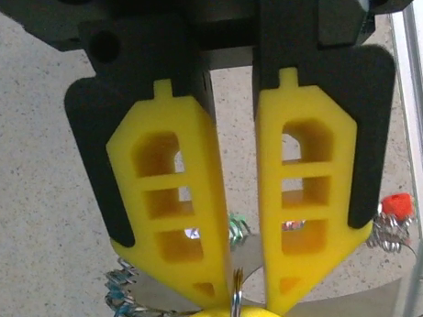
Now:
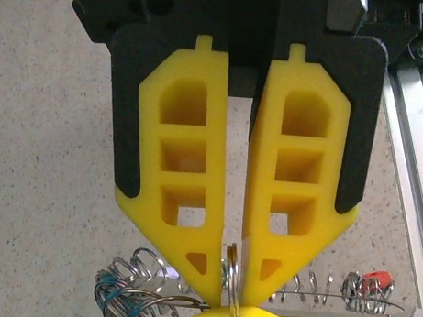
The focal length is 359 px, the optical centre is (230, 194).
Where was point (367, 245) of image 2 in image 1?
hidden
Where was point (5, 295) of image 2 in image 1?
[25, 221]
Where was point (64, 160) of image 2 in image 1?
[46, 81]
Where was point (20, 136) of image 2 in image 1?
out of view
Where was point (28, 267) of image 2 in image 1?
[39, 193]
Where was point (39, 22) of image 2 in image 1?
out of view
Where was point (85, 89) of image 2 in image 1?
out of view
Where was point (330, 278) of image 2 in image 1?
hidden
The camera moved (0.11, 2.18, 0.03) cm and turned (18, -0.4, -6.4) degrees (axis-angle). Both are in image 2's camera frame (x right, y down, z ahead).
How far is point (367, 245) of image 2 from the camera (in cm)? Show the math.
Same point in image 1: hidden, so can't triangulate
Depth by eye ≈ 34.0 cm
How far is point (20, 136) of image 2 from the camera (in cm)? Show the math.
Same point in image 1: out of view, so can't triangulate
Depth by eye ≈ 46.9 cm
